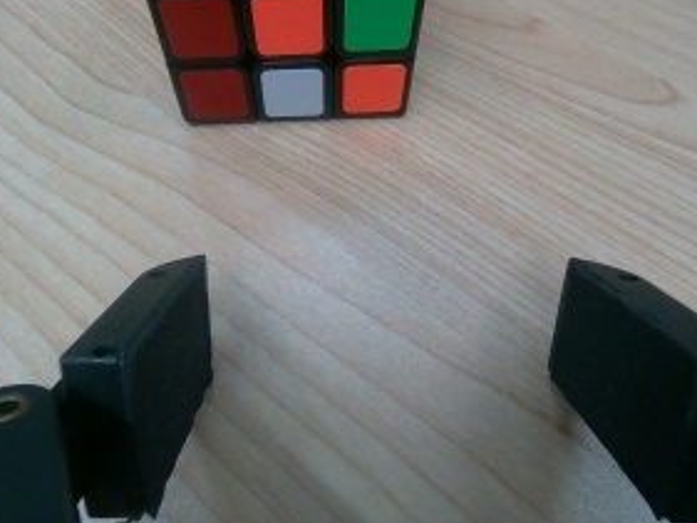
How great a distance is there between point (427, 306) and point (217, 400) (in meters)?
0.046

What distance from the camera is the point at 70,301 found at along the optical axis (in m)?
0.109

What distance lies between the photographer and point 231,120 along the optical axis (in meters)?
0.133

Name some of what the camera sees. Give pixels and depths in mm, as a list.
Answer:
- colour cube (288, 50): 118 mm

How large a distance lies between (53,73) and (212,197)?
2.51 inches

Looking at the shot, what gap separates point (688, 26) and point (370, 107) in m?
0.100

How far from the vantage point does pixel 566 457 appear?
9.7cm

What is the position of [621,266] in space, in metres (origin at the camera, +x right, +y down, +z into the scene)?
(0.058, 0.001, 0.117)

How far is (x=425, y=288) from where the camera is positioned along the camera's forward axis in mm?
113

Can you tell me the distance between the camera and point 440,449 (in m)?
0.097

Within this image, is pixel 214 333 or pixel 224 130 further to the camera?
pixel 224 130

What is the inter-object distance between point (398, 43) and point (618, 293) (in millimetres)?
72

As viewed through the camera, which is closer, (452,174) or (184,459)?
(184,459)

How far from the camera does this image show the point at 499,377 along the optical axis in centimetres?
10.4

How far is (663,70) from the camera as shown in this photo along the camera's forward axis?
0.488ft

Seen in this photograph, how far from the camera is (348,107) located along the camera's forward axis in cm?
13.2

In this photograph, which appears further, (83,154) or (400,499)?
(83,154)

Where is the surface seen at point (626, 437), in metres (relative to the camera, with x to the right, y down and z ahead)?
(0.038, 0.024, 0.075)
